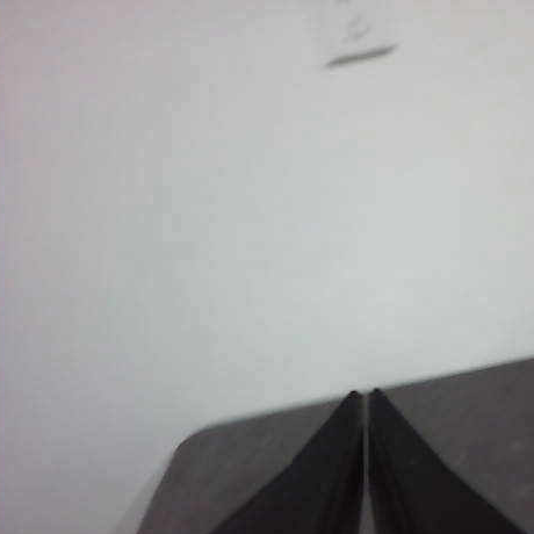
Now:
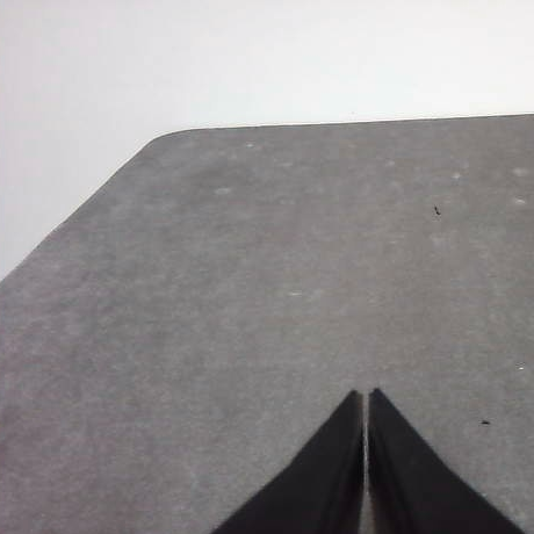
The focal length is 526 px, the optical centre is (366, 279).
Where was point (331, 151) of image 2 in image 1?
hidden
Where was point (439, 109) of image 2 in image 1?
[421, 379]
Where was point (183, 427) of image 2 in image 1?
out of view
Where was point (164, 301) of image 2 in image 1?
out of view
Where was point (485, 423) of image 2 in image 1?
out of view
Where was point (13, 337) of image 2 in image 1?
out of view
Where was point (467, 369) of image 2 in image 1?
out of view
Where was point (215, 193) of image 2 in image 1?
hidden
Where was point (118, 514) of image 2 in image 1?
out of view
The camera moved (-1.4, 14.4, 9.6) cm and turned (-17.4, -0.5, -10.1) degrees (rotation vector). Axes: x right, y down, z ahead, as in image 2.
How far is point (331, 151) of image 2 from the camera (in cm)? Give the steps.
Same point in image 1: hidden, so can't triangulate
Depth by eye ≈ 61.0 cm
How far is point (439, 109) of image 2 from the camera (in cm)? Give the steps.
Same point in image 1: (421, 379)
Lens distortion: small
Corrected for the turn = (421, 379) rotated by (17.4, 0.5, 10.1) degrees = (421, 227)
Disparity in y = 227 − 109 = 118 px
Pixels from centre = 227 − 279 = -52 px
Depth = (focal length × move down − pixels from centre × move ahead) ÷ disparity = (526 × 14.4 − (-52) × 9.6) ÷ 118 = (7574.4 − (-499.2)) ÷ 118 = 8073.6 ÷ 118 = 68.4 cm
